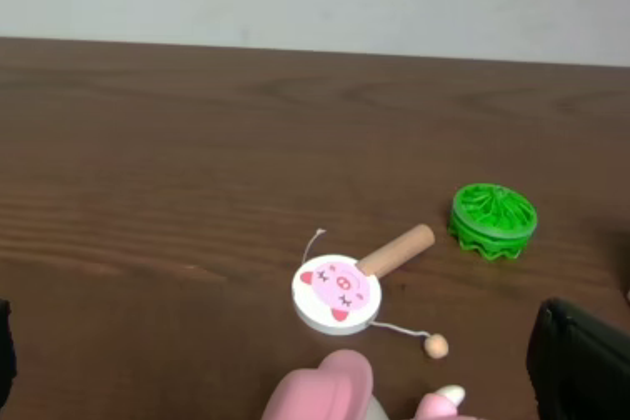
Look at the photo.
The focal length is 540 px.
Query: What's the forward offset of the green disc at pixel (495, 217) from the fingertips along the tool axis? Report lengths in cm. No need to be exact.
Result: about 21 cm
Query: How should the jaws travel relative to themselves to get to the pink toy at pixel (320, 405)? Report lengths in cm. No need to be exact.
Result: right 2 cm, down 11 cm and forward 7 cm
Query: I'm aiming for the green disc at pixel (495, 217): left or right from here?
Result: right
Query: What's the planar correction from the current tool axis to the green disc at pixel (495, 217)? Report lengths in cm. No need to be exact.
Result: right 15 cm and down 12 cm
